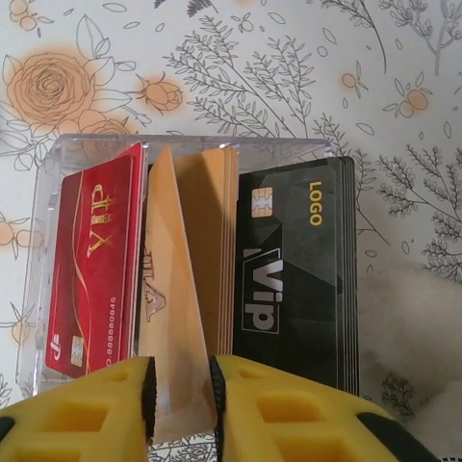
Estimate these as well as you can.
If the black VIP card at pixel <286, 329> were shoved sideways into the red credit card at pixel <97, 230>, which side of the black VIP card at pixel <286, 329> would take the hit, right or left, as the camera sees it? -> left
Suppose a coordinate system puts the red credit card at pixel <97, 230> at a lower x than the black VIP card at pixel <286, 329>. Toward which image side, left or right, does x increase? -> right
